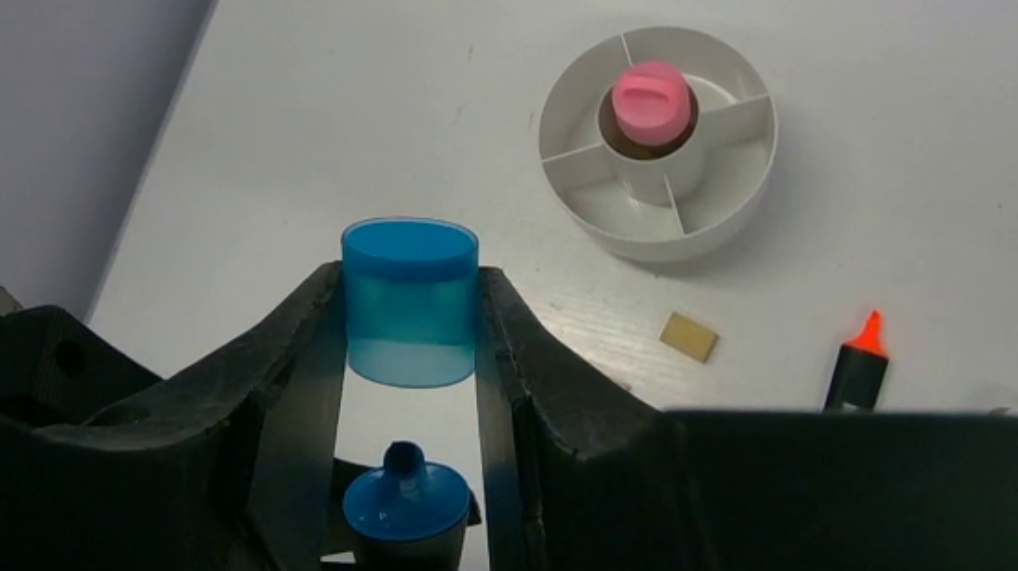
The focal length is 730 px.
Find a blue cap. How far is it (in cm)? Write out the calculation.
Pixel: (412, 499)
Opposite edges: (368, 539), (445, 465)
Apparent span = sqrt((445 - 368)**2 + (539 - 465)**2) = 107 px
True span ~ 2.2 cm
Depth = focal length * true span / apparent span = 730 * 2.2 / 107 = 15.0 cm
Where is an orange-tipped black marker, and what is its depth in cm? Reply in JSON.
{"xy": [862, 363], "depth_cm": 45.5}
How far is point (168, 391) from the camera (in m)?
0.084
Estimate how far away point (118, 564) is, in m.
0.048
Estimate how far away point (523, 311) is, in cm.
11.6
